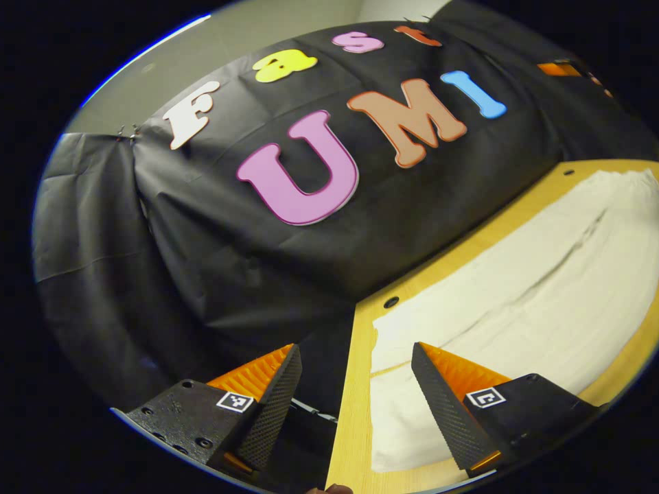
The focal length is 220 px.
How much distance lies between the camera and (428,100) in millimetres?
466

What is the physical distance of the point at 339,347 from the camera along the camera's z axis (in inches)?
28.40

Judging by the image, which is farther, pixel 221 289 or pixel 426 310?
pixel 221 289

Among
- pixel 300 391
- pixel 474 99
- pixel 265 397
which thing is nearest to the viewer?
pixel 265 397

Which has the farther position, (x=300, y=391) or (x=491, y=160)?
(x=300, y=391)

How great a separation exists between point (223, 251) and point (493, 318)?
716mm

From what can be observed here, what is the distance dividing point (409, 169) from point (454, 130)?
20.7cm

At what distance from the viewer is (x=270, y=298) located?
692mm

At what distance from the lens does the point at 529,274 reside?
0.277m

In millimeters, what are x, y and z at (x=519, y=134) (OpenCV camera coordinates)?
(625, -449, 437)

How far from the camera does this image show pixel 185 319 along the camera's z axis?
0.568m

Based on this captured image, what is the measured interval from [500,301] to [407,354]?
0.685 ft

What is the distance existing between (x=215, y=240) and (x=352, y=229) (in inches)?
16.96

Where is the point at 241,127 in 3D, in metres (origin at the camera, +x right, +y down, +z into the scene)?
(-0.287, -0.417, 0.553)

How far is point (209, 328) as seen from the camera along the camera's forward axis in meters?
0.637

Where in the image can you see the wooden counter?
(349, 425)

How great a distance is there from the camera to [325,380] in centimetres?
73.3

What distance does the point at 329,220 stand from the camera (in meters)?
0.640
